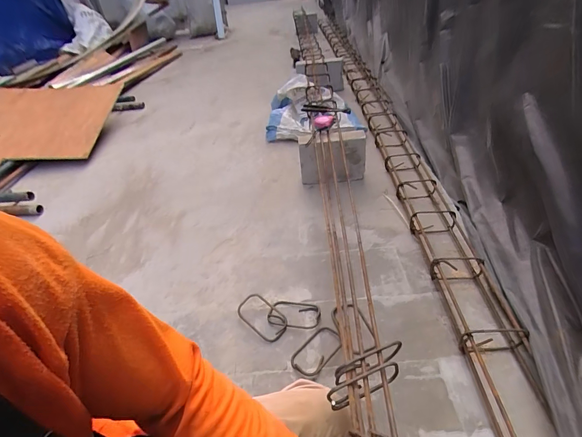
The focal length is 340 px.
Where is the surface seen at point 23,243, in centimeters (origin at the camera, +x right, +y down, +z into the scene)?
(-15.8, 1.5, 19.9)

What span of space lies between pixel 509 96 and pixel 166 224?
1.348m

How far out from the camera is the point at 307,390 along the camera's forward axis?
678 mm

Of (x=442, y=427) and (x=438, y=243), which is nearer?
(x=442, y=427)

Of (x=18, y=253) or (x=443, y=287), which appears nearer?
(x=18, y=253)

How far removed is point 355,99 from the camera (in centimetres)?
217.7

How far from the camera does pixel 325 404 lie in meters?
0.629

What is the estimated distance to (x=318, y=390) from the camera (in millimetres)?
692

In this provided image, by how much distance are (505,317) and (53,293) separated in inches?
39.37

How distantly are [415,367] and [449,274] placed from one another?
32.2 centimetres

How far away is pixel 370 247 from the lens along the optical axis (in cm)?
115.0

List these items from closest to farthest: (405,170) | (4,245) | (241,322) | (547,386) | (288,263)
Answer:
(4,245) → (547,386) → (241,322) → (288,263) → (405,170)

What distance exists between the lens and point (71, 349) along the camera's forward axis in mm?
216

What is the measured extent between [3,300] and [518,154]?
1355 mm

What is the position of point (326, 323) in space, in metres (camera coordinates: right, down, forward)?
(0.098, 0.286, 0.920)

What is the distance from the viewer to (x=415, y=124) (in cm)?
216.5

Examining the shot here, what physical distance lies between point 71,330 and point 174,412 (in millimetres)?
173

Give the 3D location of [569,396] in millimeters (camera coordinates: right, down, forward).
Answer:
(554, 353, 670)

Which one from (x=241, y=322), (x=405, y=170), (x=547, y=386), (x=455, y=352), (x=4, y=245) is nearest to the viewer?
(x=4, y=245)

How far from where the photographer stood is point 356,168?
1.447 meters

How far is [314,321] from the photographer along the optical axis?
0.930 meters

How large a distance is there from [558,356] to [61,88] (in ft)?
9.498

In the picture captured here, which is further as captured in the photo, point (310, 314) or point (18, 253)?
point (310, 314)
